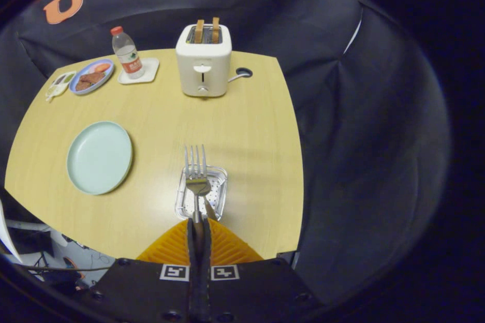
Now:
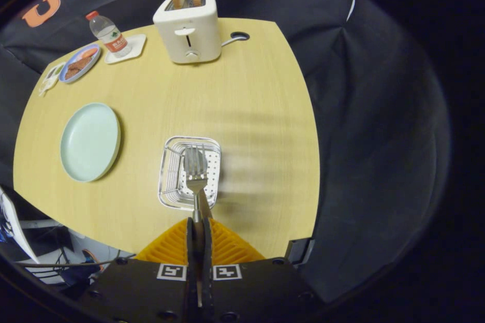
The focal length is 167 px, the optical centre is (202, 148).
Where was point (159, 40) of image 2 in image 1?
[174, 70]
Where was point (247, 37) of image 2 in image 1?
[250, 73]
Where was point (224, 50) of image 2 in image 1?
[230, 87]
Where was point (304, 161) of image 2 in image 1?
[290, 188]
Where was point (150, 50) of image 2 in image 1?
[162, 77]
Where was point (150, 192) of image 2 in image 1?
[156, 210]
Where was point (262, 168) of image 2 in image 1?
[255, 193]
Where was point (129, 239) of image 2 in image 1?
[131, 251]
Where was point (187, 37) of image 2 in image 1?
[203, 73]
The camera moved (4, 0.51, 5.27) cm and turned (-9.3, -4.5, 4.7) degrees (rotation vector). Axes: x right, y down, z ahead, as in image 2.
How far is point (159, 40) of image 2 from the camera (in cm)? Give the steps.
Match in image 1: (174, 70)
Lens distortion: too large to triangulate
Estimated depth ≈ 40.8 cm
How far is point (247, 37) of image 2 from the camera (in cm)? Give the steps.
Match in image 1: (250, 73)
Lens distortion: too large to triangulate
Estimated depth ≈ 37.9 cm
